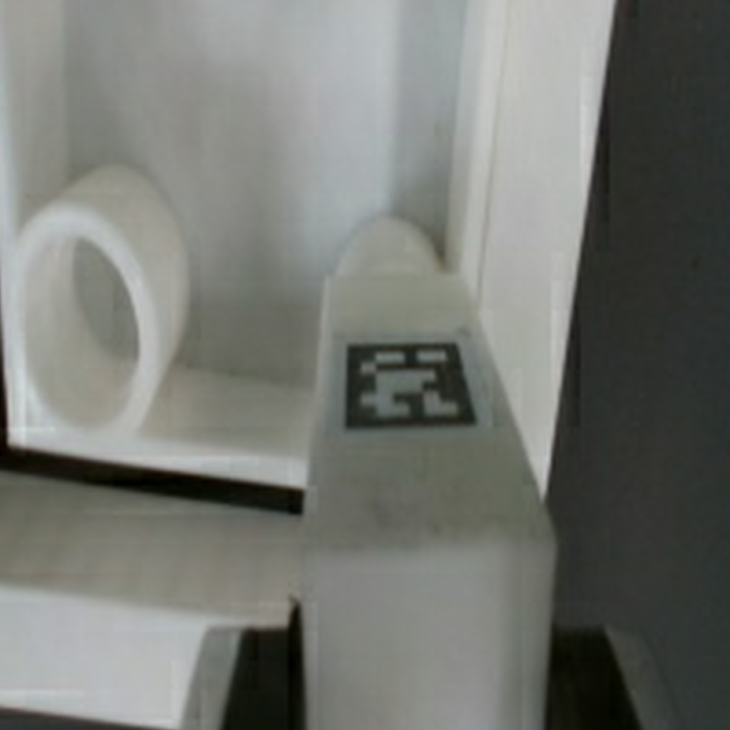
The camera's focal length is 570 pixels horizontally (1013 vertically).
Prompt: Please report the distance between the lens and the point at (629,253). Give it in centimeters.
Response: 15.3 centimeters

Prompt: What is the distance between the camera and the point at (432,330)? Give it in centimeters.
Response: 9.1 centimeters

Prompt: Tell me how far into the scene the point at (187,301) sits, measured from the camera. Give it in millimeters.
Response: 151 millimeters

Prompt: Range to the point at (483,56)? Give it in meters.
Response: 0.116 meters

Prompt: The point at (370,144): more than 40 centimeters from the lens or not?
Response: no

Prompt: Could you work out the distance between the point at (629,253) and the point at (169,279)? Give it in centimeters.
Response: 11.8 centimeters

